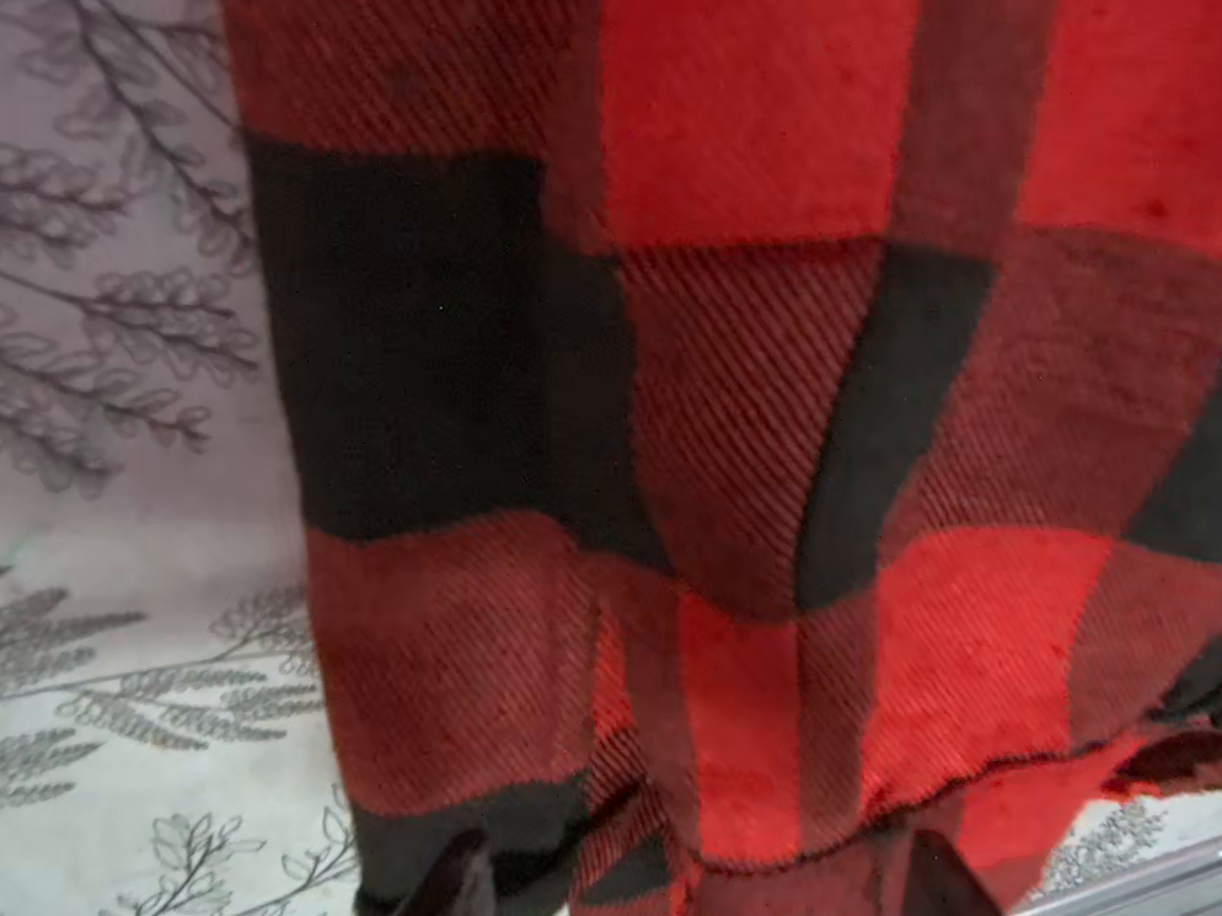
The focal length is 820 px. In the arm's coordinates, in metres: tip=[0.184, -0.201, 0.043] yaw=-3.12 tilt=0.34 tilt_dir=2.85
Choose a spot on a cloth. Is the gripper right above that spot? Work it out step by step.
Cloth: at (1084, 194)
Going straight down, the gripper lands at: (684, 830)
Gap right in the picture: about 0.038 m
Gap up in the picture: about 0.068 m
Picture right, in the arm's axes = (cos(yaw), sin(yaw)) = (cos(-3.12), sin(-3.12)) = (-1.000, -0.022)
Picture up, in the arm's axes = (-sin(yaw), cos(yaw)) = (0.022, -1.000)
Move = gap right * picture right + gap up * picture up = 0.038 * (-1.000, -0.022) + 0.068 * (0.022, -1.000) = (-0.037, -0.069) m
Target = tip + move = (0.184, -0.201) + (-0.037, -0.069) = (0.147, -0.270) m
Length of the move = sqrt((-0.037)^2 + (-0.069)^2) = 0.078 m
Lined up (within 0.02 m)? 0.078 >= 0.02, so no
